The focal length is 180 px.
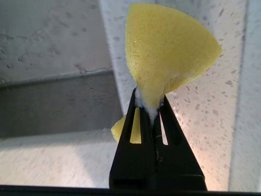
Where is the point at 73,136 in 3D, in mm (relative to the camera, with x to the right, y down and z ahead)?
(-61, 41, 186)

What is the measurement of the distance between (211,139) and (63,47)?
11.46 inches

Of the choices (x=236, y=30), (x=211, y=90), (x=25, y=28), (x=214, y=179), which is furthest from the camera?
(x=25, y=28)

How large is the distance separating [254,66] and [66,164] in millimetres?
197

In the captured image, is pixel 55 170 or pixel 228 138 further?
pixel 55 170

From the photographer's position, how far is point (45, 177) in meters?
0.200

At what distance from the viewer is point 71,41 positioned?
32.4 cm

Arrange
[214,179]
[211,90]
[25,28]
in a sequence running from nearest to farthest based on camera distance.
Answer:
[211,90]
[214,179]
[25,28]

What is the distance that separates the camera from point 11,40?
325 millimetres

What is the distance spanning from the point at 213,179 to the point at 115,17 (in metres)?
0.185

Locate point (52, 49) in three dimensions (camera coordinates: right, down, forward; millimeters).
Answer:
(-146, -90, 328)

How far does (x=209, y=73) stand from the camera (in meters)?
0.138

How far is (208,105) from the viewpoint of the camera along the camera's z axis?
0.490 feet

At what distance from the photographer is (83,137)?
0.596 feet

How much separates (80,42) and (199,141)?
0.267 meters

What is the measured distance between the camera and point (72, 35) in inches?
12.65

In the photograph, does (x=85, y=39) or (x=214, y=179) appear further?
(x=85, y=39)

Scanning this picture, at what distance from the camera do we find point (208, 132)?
0.527 ft

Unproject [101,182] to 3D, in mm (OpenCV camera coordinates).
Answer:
(-32, 95, 196)

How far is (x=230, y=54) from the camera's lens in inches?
5.13

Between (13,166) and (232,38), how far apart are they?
0.250 meters

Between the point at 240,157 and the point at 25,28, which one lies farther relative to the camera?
the point at 25,28

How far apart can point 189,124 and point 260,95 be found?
2.34 inches
